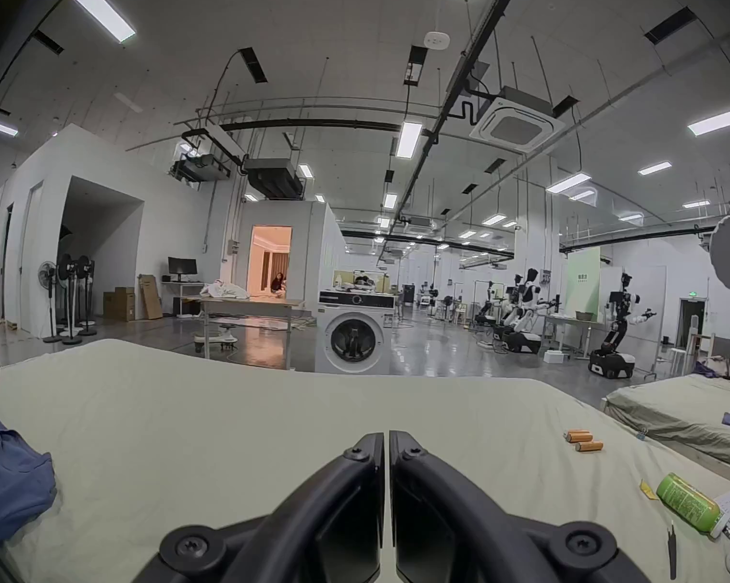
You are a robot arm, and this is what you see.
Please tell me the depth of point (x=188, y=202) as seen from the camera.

Approx. 5.732 meters.

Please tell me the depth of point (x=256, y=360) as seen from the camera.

Approx. 2.937 meters.

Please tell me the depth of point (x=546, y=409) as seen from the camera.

Approx. 0.651 meters.

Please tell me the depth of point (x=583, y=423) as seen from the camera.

Approx. 0.526 meters.

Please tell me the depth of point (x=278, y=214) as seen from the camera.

Approx. 7.062 meters.

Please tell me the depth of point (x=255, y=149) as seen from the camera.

Approx. 6.457 meters.

